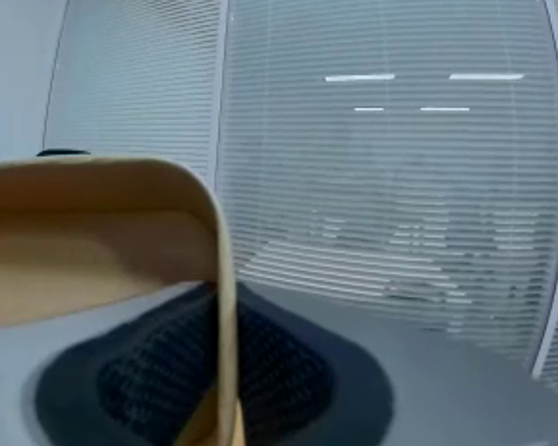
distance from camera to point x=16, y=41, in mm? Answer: about 1047 millimeters
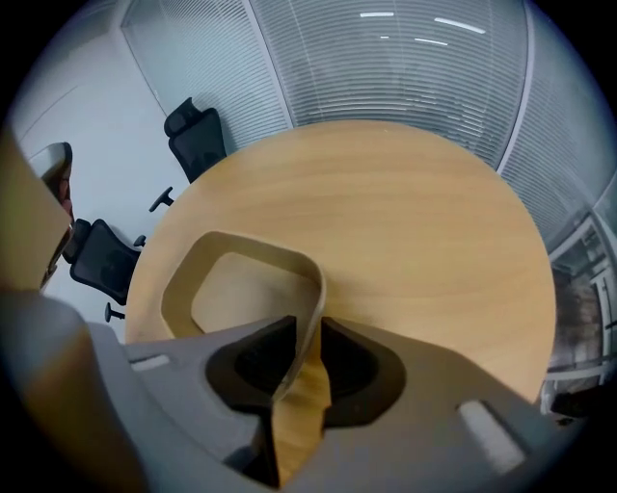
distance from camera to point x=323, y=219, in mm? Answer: about 189 millimeters
